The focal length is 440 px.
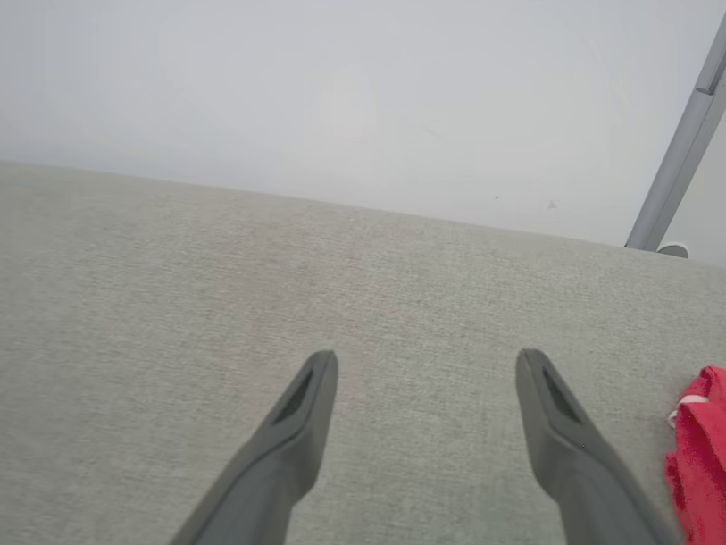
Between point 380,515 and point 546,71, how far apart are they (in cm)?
44.0

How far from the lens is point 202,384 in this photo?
0.221 metres

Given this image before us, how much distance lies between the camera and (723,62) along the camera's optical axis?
1.301 ft

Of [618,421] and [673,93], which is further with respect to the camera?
[673,93]

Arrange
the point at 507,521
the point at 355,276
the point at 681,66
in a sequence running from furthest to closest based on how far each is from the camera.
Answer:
the point at 681,66
the point at 355,276
the point at 507,521

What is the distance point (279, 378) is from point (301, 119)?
0.380 meters

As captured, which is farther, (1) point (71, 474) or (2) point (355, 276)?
(2) point (355, 276)

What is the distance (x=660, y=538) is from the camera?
54 millimetres

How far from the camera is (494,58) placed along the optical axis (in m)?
0.440

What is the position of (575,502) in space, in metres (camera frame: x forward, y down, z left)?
(0.068, 0.038, -0.035)

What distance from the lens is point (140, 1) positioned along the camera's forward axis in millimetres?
486

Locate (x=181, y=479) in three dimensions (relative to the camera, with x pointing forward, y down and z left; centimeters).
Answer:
(18.6, 8.5, 7.3)

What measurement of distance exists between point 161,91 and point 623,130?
1.720ft

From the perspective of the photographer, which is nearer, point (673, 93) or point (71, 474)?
point (71, 474)

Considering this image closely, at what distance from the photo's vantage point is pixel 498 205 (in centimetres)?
53.3

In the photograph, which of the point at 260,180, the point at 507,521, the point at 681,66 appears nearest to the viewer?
the point at 507,521

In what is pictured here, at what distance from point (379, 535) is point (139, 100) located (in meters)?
0.561

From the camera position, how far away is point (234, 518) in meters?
0.067

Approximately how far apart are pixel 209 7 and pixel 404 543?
1.692 feet

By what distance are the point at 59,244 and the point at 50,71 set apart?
359mm

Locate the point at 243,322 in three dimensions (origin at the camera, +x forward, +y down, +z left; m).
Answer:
(0.255, 0.028, 0.065)

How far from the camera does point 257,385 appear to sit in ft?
0.724

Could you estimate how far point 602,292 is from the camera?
294mm
